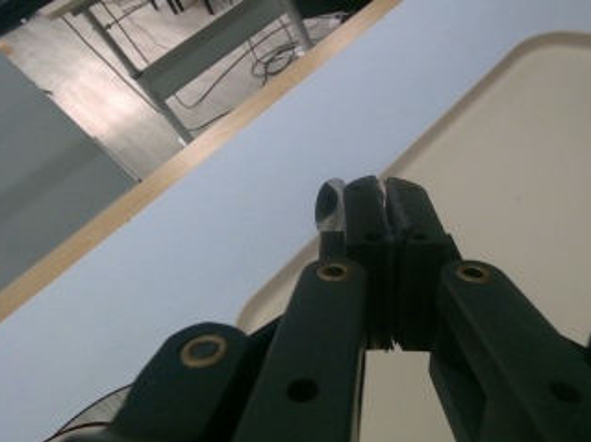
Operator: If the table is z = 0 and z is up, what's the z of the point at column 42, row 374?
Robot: ~0.0 inches
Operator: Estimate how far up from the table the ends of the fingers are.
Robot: ~5.7 inches
